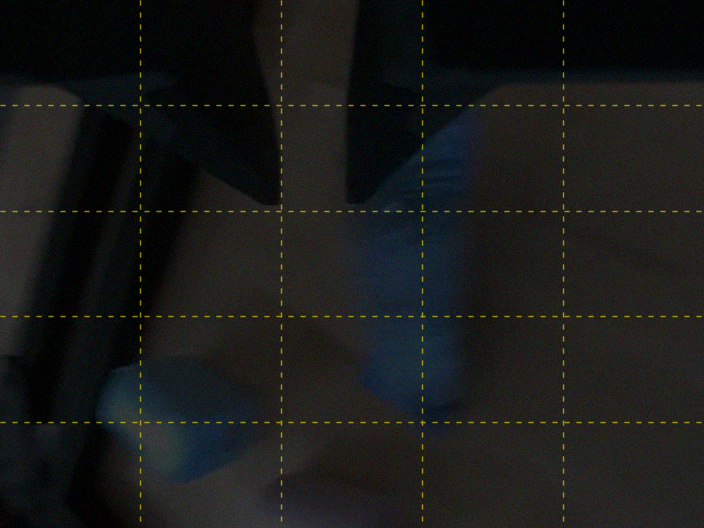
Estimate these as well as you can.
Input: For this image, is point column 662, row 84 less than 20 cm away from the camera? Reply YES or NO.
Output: YES
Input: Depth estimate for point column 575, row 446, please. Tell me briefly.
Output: Depth: 13.5 cm.
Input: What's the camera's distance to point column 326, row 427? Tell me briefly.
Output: 17.7 cm.
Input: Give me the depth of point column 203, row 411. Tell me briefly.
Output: Close to 17.3 cm.
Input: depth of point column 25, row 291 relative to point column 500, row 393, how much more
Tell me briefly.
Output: Close to 14.4 cm.
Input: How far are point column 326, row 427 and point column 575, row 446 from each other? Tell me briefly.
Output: Roughly 8.5 cm in a straight line.
